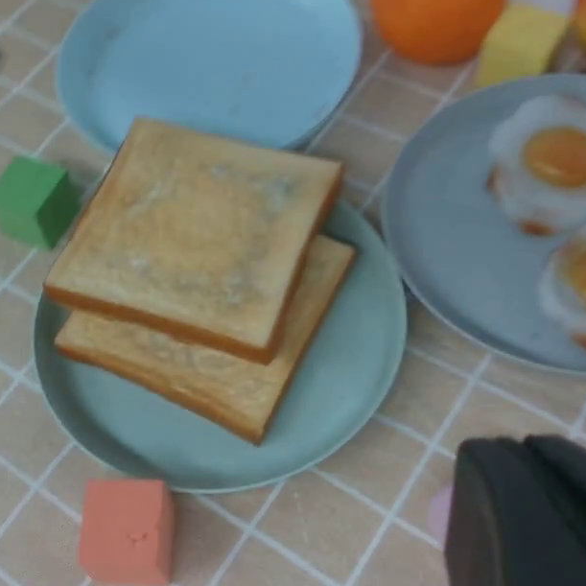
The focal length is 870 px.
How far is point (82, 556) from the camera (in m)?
0.366
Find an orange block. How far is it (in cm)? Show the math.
Pixel: (126, 507)
Edge pixels: (123, 584), (130, 480)
Apparent size = sqrt((130 - 123)**2 + (584 - 480)**2) = 104 px
Physical size ~ 4.5 cm
Distance from the camera = focal length * physical size / apparent size = 870 * 4.5 / 104 = 37.6 cm
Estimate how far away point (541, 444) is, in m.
0.104
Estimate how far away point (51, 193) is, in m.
0.477
